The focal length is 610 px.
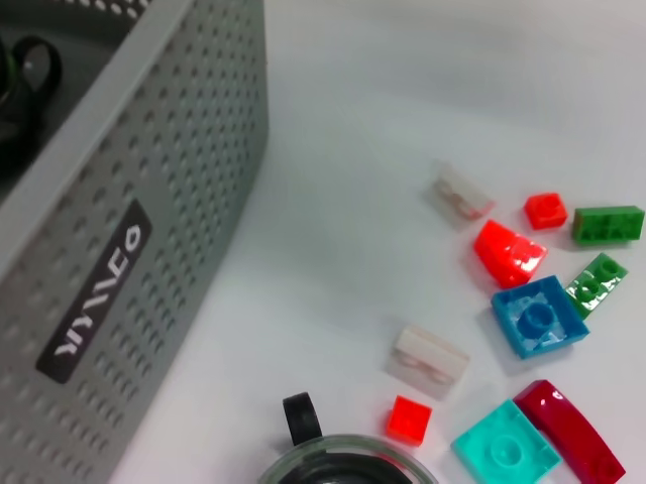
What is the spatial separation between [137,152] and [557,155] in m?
0.244

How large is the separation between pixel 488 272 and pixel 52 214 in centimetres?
21.2

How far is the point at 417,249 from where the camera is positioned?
0.309 metres

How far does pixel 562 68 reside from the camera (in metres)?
0.377

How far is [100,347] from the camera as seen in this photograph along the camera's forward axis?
196 millimetres

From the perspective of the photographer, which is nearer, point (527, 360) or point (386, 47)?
point (527, 360)

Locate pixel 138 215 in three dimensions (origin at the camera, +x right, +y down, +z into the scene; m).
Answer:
(-0.057, -0.010, 0.197)

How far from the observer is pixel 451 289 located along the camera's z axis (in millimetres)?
298

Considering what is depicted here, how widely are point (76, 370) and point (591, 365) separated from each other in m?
0.217

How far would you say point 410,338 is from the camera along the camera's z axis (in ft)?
0.908

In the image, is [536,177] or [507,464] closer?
[507,464]

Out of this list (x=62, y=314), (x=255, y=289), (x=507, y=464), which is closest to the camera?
(x=62, y=314)

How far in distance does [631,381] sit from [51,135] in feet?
1.030

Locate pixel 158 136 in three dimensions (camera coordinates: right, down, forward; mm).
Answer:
(-50, -35, 197)

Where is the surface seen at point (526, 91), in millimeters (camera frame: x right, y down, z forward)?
(124, -91, 367)

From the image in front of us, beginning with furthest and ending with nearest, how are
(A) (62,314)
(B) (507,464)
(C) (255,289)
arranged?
1. (C) (255,289)
2. (B) (507,464)
3. (A) (62,314)

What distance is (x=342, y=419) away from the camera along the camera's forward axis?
0.265 meters

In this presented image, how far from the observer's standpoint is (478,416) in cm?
26.7

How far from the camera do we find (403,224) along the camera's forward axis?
1.040 ft

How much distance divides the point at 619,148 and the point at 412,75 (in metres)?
0.124

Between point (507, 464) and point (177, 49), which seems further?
point (507, 464)

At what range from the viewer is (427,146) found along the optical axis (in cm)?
34.5

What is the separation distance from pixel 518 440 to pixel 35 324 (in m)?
0.190
